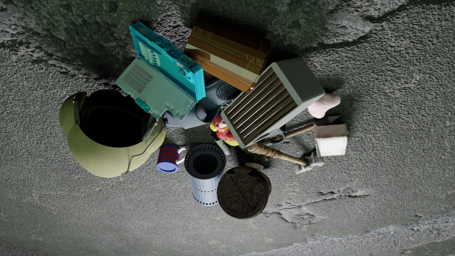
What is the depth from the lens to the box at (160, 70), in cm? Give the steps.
Edges: (128, 25), (204, 85)
True size parallel to the image plane: about 22.1 cm
Size in pixels = sqrt((204 - 128)^2 + (85 - 25)^2) = 97 px
Focal length: about 330 px
Depth = focal length * true size / size in pixels = 330 * 22.1 / 97 = 75.2 cm
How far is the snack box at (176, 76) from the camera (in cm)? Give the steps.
Edges: (150, 65), (201, 66)
True size parallel to the image plane: about 13.4 cm
Size in pixels = sqrt((201 - 150)^2 + (66 - 65)^2) = 51 px
Depth = focal length * true size / size in pixels = 330 * 13.4 / 51 = 86.7 cm
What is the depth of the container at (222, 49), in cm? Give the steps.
Edges: (187, 40), (264, 67)
True size parallel to the image plane: about 18.4 cm
Size in pixels = sqrt((264 - 187)^2 + (67 - 40)^2) = 82 px
Depth = focal length * true size / size in pixels = 330 * 18.4 / 82 = 74.0 cm
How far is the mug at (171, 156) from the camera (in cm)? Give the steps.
Edges: (174, 144), (168, 173)
True size parallel to the image plane: about 10.4 cm
Size in pixels = sqrt((174 - 168)^2 + (173 - 144)^2) = 30 px
Depth = focal length * true size / size in pixels = 330 * 10.4 / 30 = 114.4 cm
